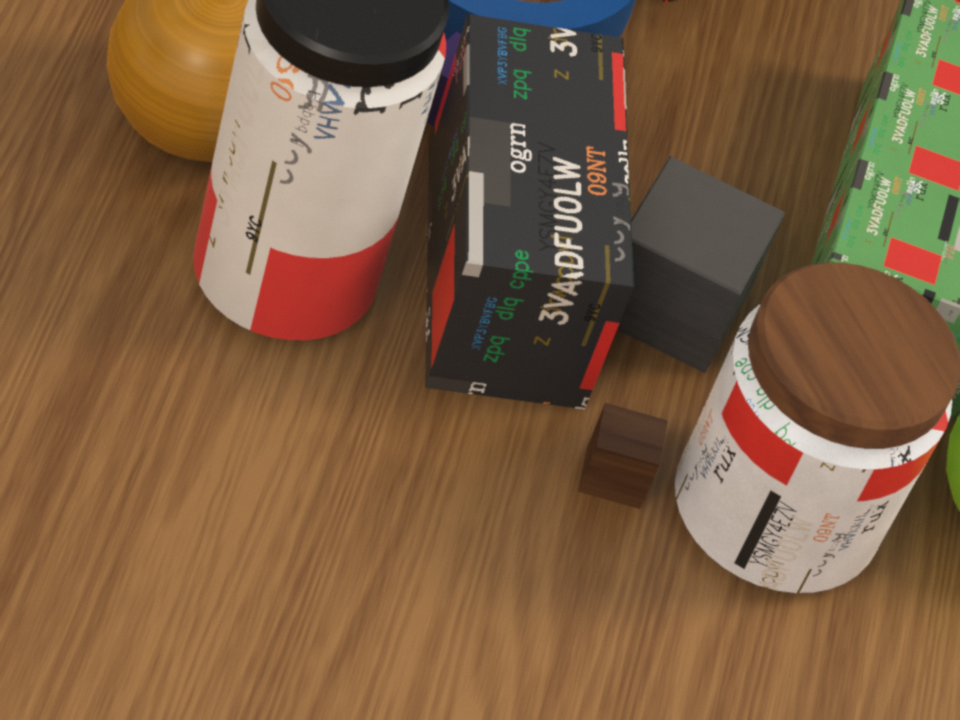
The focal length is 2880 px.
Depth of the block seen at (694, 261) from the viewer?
around 105.4 centimeters
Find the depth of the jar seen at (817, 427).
around 95.9 centimeters
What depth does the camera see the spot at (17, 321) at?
around 103.2 centimeters
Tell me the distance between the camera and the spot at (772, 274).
around 112.5 centimeters
